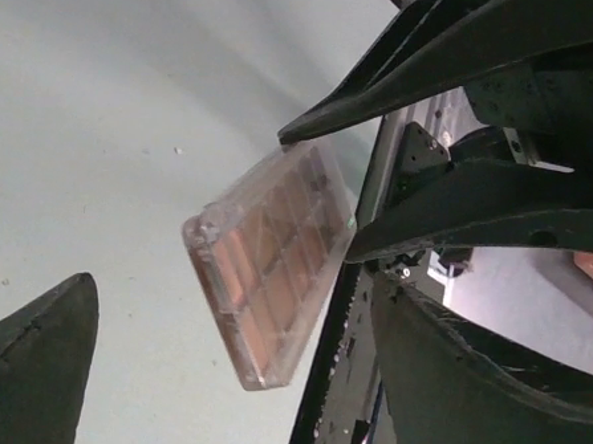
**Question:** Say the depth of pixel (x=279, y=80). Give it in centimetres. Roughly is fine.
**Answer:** 55 cm from the camera.

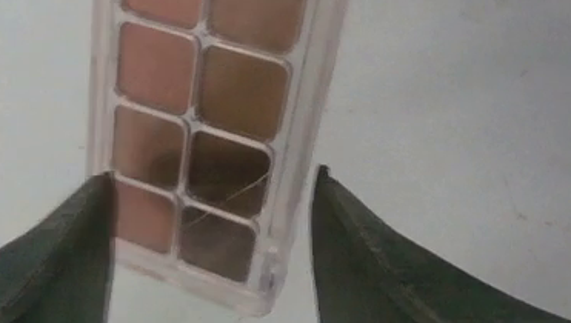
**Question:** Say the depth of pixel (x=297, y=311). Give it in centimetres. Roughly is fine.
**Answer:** 10 cm from the camera.

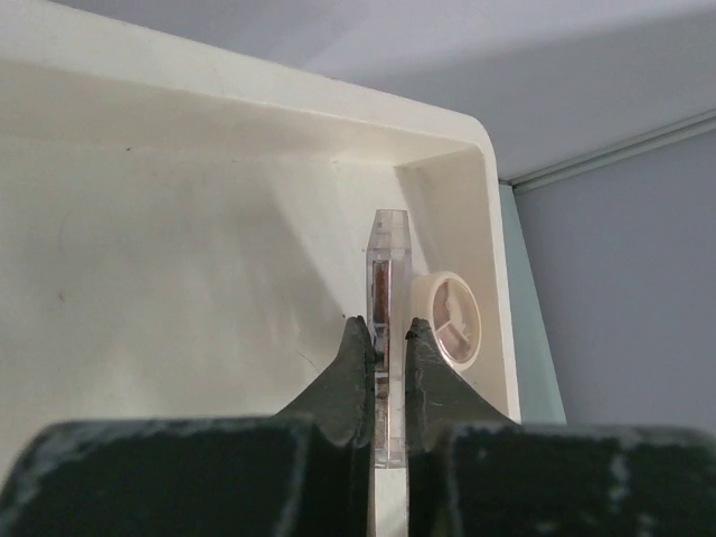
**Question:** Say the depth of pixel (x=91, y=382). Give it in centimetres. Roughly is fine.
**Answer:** 13 cm from the camera.

